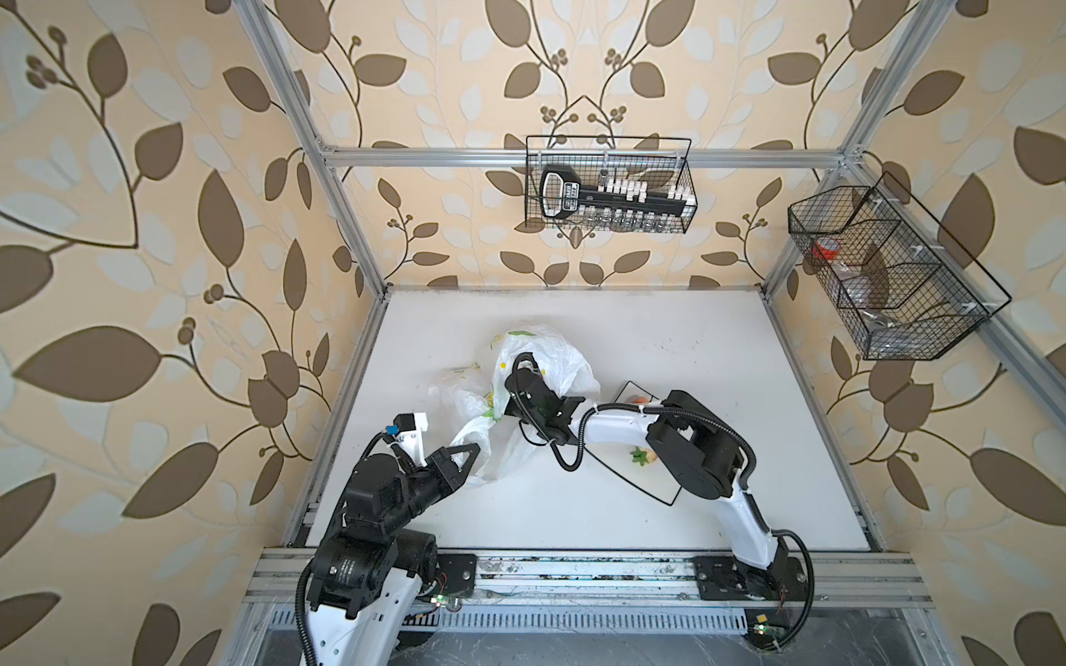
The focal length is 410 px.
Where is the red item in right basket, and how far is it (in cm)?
(825, 253), 90.6 cm
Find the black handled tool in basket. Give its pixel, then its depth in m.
(562, 194), 0.859 m
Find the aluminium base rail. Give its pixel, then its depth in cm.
(515, 592), 74.0 cm
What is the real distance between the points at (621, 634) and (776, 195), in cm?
102.0
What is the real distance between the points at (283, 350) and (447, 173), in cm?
53.7
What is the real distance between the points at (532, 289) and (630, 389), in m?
0.445
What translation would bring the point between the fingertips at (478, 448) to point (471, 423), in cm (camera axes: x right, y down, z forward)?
-0.9, -4.5, -1.3
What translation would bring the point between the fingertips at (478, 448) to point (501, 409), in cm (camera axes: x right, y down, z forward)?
3.2, -5.6, 5.9
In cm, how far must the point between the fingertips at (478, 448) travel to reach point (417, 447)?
11.0
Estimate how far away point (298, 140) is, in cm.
89.8
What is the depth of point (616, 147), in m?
0.932
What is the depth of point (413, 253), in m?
1.182
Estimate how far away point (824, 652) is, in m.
0.684
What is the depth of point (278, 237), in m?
0.833
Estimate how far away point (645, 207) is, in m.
0.859
